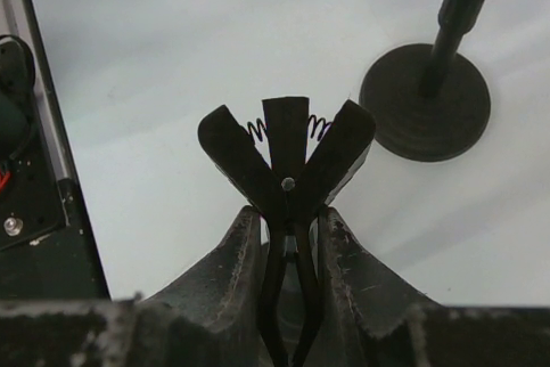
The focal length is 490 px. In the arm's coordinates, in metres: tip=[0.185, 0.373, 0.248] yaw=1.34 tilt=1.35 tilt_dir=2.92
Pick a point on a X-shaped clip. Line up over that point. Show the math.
X-shaped clip: pixel (288, 187)
Going straight down, the gripper lands at: (292, 217)
Gap right in the image ≈ 0.000 m
Gap up in the image ≈ 0.005 m
Image right, in the arm's axes = (cos(yaw), sin(yaw)) = (cos(1.34), sin(1.34)) = (0.229, 0.973)
Image up, in the arm's axes = (-sin(yaw), cos(yaw)) = (-0.973, 0.229)
Move = gap right × image right + gap up × image up = 0.000 × (0.229, 0.973) + 0.005 × (-0.973, 0.229) = (-0.005, 0.001) m
New position = tip + move = (0.185, 0.373) + (-0.005, 0.001) = (0.180, 0.374) m
Distance to move = √((-0.005)² + 0.001²) = 0.005 m
Lined up to begin with (within 0.02 m)? 0.005 < 0.02, so yes
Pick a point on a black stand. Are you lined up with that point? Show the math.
Black stand: pixel (426, 99)
Going straight down, the gripper lands at: (292, 217)
Gap right in the image ≈ 0.099 m
Gap up in the image ≈ 0.176 m
Image right, in the arm's axes = (cos(yaw), sin(yaw)) = (cos(1.34), sin(1.34)) = (0.229, 0.973)
Image up, in the arm's axes = (-sin(yaw), cos(yaw)) = (-0.973, 0.229)
Move = gap right × image right + gap up × image up = 0.099 × (0.229, 0.973) + 0.176 × (-0.973, 0.229) = (-0.149, 0.137) m
New position = tip + move = (0.185, 0.373) + (-0.149, 0.137) = (0.036, 0.510) m
Distance to move = √((-0.149)² + 0.137²) = 0.202 m
Lined up (within 0.02 m)? 0.202 ≥ 0.02, so no
